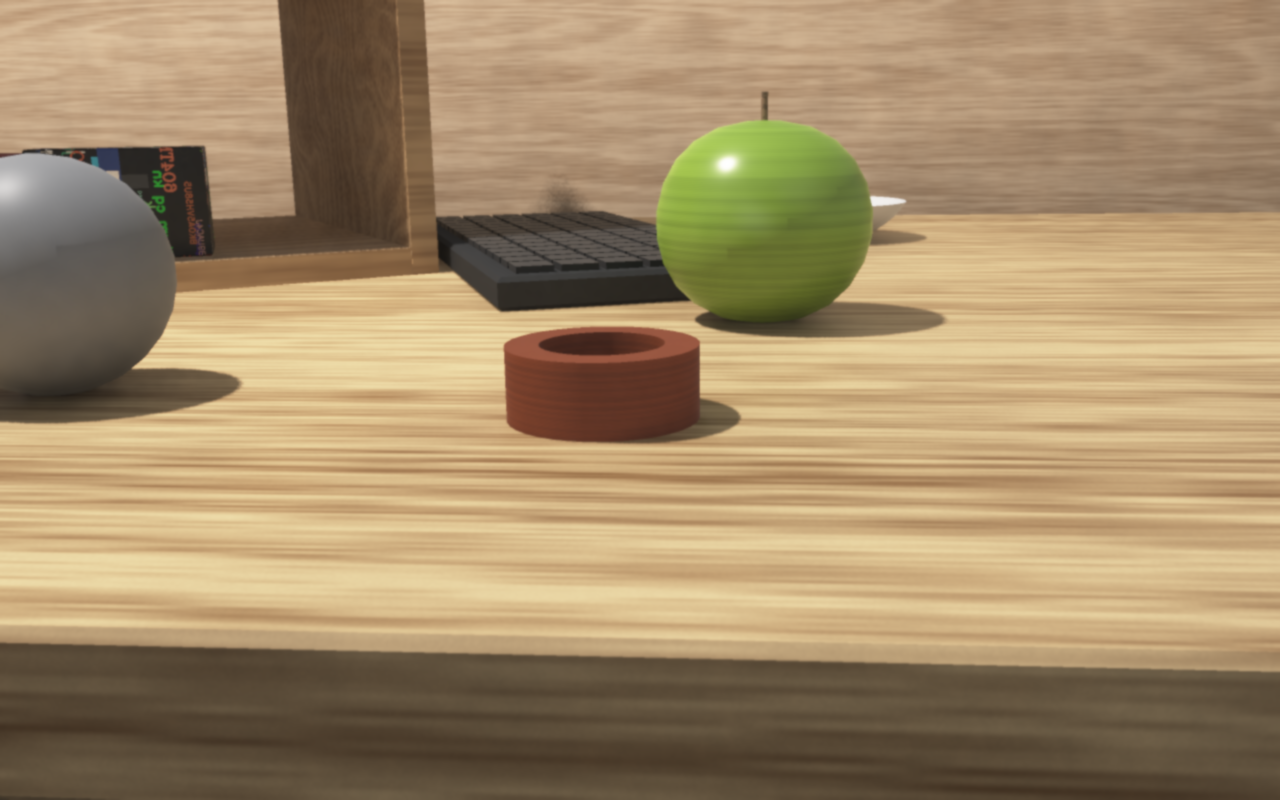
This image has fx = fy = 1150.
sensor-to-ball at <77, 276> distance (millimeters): 295
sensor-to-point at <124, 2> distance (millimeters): 1047
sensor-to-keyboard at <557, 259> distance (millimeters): 489
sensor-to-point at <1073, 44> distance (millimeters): 993
